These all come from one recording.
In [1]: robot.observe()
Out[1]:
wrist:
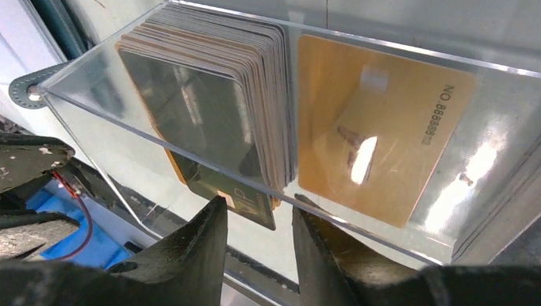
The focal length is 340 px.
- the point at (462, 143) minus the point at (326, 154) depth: -37 mm
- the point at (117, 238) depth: 692 mm
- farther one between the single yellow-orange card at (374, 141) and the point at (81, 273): The single yellow-orange card at (374, 141)
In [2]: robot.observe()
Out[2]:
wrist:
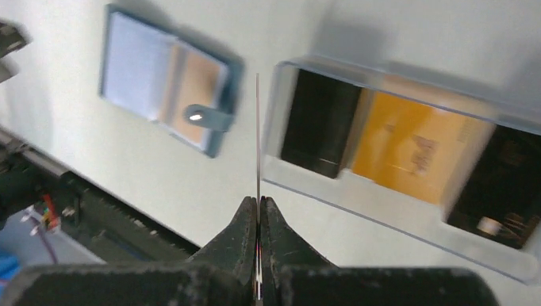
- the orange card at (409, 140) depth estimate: 265 mm
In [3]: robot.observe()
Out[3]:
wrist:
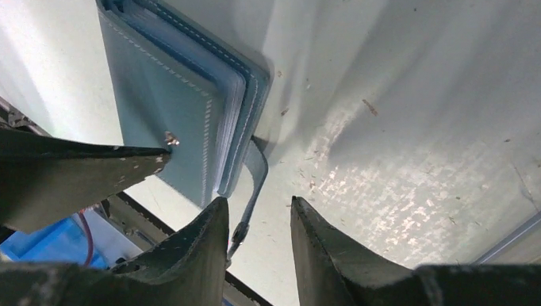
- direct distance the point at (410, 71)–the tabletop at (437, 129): 21 mm
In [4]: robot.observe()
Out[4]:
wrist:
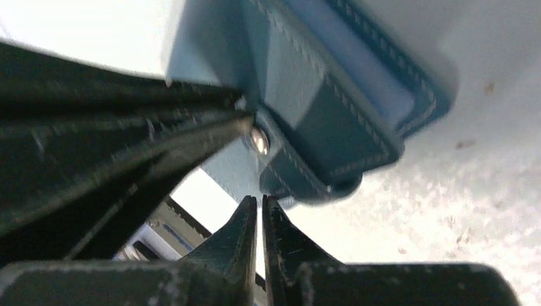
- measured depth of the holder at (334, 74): 83 mm
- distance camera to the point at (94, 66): 80 mm
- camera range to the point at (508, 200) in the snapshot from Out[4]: 94 mm
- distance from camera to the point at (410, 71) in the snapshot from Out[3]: 102 mm
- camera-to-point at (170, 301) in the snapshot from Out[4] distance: 32 mm
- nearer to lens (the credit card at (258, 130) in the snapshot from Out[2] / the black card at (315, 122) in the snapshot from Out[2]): The black card
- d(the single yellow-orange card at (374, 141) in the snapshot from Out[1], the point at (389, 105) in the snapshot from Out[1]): 18 mm
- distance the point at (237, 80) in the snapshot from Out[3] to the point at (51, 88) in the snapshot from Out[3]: 226 mm
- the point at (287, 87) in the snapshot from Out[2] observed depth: 303 mm
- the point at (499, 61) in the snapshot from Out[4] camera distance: 75 mm
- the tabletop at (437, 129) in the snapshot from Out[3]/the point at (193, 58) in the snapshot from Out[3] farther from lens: The point at (193, 58) in the snapshot from Out[3]
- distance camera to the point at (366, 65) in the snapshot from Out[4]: 85 mm
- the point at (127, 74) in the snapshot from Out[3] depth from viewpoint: 150 mm
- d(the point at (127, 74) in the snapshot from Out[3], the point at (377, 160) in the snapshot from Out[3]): 112 mm
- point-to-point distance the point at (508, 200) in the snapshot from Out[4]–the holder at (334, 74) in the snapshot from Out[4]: 60 mm
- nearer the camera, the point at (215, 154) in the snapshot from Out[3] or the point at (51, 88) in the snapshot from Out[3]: The point at (215, 154) in the snapshot from Out[3]
